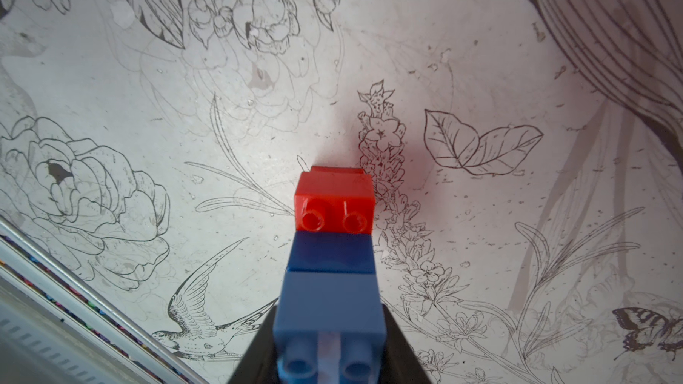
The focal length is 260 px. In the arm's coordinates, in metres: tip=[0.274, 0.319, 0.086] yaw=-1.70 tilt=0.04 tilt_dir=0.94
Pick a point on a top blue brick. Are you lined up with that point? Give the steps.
Top blue brick: at (330, 305)
Where the gripper would land: (330, 321)
Error right in the image: about 0.001 m
Error up in the image: about 0.019 m
Image right, in the arm's axes = (cos(yaw), sin(yaw)) = (cos(-1.70), sin(-1.70)) = (-0.129, -0.992)
Image up, in the arm's axes = (-sin(yaw), cos(yaw)) = (0.992, -0.129)
Move = error right * image right + error up * image up = 0.001 * (-0.129, -0.992) + 0.019 * (0.992, -0.129) = (0.019, -0.003) m
Goal = tip + move = (0.274, 0.319) + (0.019, -0.003) = (0.293, 0.316) m
Distance to move = sqrt(0.019^2 + (-0.003)^2) = 0.019 m
Lined up (within 0.02 m)? 0.019 < 0.02, so yes
